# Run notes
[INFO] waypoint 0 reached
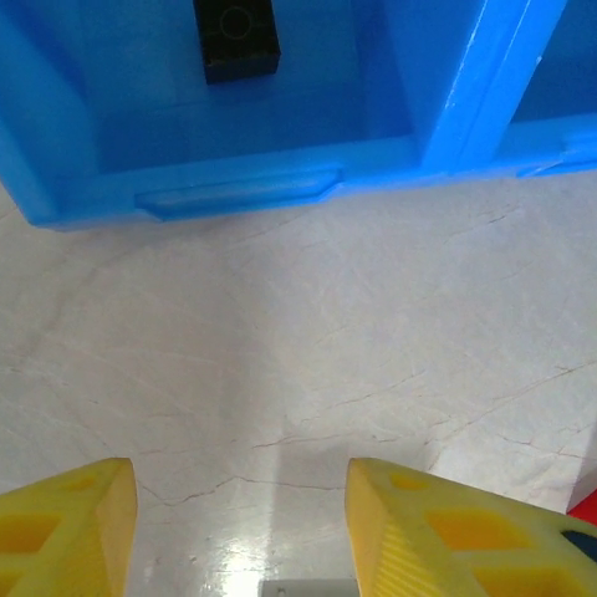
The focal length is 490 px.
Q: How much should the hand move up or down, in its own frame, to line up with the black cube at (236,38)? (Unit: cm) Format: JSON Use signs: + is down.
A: {"down_cm": -8.2}
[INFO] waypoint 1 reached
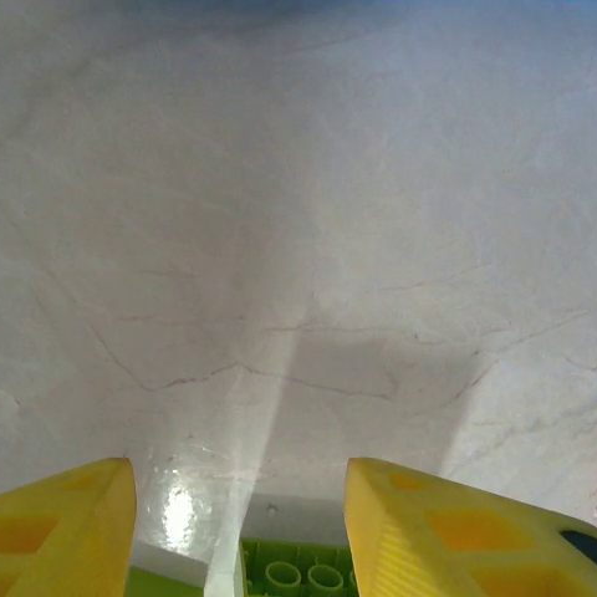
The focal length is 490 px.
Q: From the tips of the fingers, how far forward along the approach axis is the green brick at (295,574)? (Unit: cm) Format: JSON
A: {"value_cm": 4.7}
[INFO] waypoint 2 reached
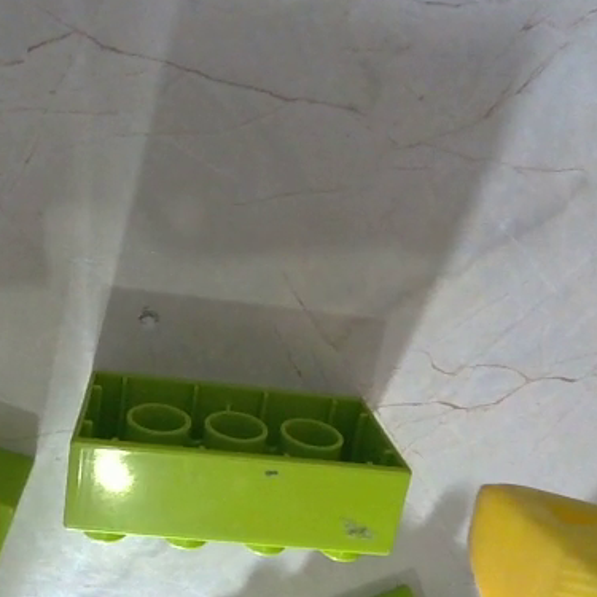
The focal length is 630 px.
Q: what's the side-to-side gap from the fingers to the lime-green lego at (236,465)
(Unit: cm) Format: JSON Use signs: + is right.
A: {"right_cm": 0.4}
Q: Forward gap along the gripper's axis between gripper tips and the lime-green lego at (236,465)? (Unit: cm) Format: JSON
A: {"value_cm": 2.1}
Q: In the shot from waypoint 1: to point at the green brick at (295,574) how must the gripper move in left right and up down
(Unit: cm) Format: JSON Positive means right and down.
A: {"right_cm": 2.1, "down_cm": 9.5}
